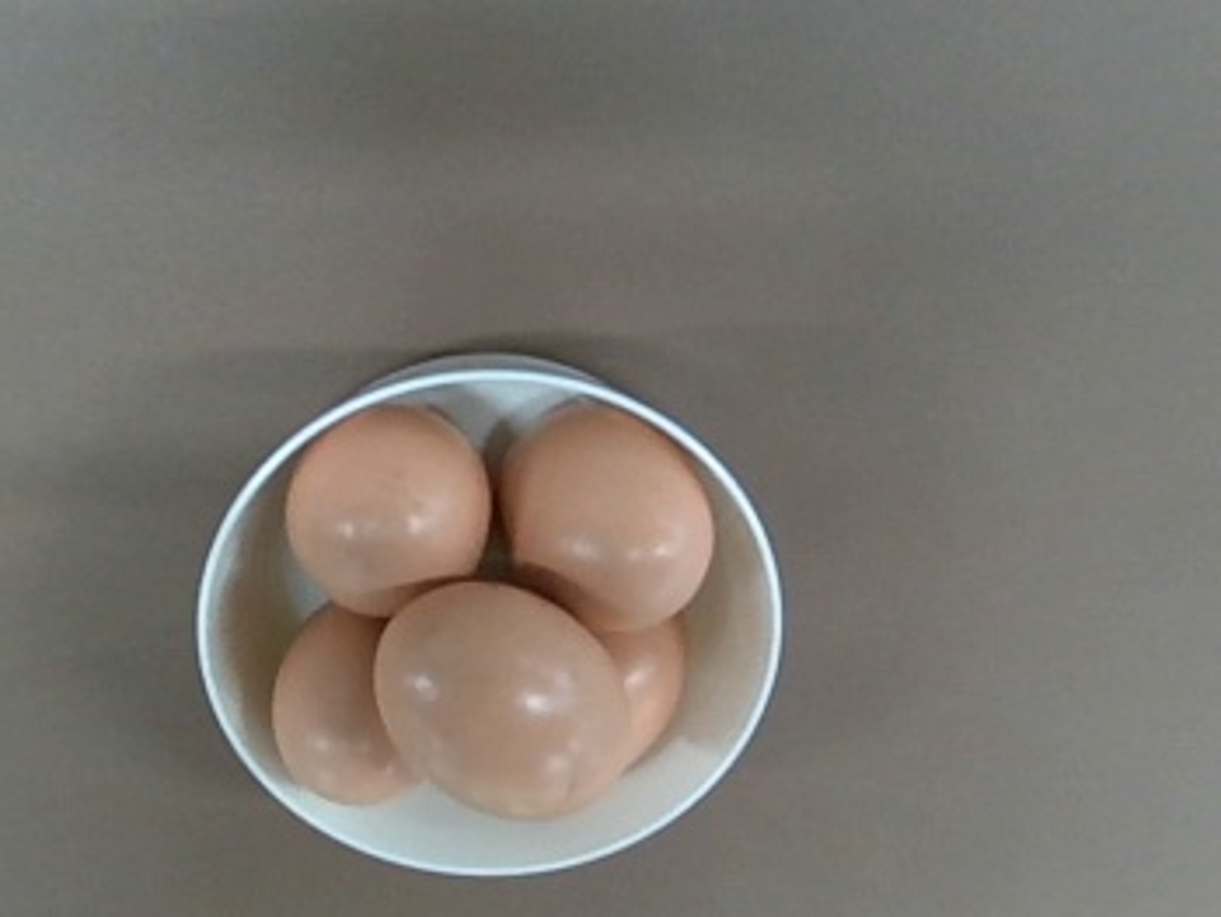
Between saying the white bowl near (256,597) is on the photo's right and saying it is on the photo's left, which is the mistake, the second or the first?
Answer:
the first
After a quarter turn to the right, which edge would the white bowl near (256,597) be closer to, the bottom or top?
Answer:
top
